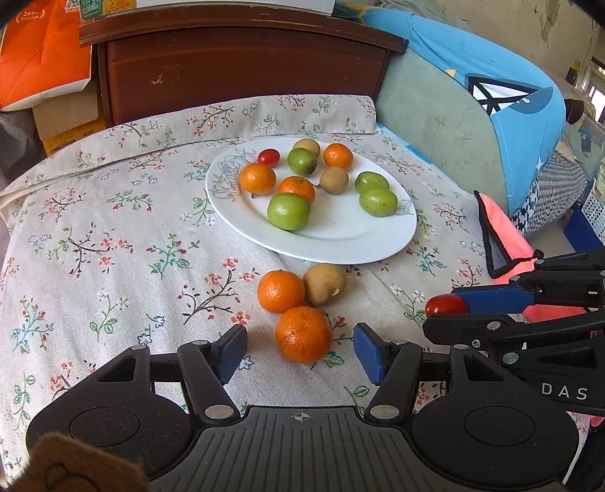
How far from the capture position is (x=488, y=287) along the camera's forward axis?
146 mm

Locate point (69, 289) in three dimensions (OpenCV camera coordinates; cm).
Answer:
(-17.3, 2.0, 15.4)

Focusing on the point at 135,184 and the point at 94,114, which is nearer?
the point at 135,184

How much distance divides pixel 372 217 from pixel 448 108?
0.880 feet

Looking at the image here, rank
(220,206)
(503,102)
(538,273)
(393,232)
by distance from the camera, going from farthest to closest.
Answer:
(503,102)
(393,232)
(220,206)
(538,273)

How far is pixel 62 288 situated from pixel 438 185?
0.446 m

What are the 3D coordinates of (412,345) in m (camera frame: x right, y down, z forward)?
(0.044, 0.034, 0.104)

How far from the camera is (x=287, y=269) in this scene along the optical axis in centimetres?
20.4

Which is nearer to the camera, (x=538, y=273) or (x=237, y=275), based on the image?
(x=538, y=273)

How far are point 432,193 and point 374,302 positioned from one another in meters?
0.220

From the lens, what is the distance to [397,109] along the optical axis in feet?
1.426

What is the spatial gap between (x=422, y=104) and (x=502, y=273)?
1.021 ft

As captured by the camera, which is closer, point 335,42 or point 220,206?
point 220,206

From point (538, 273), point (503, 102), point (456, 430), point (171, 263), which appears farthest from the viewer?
point (503, 102)

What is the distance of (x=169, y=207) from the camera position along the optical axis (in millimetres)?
225

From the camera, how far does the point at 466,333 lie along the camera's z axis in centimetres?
12.7

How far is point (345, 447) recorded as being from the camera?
4.7 cm

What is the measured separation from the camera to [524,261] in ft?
0.781

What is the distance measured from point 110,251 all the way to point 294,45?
13.51 inches

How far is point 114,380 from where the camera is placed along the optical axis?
6.9cm

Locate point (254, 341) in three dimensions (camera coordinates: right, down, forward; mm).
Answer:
(-30, 49, 165)

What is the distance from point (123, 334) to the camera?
0.479ft

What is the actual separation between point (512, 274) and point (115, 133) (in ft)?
1.526
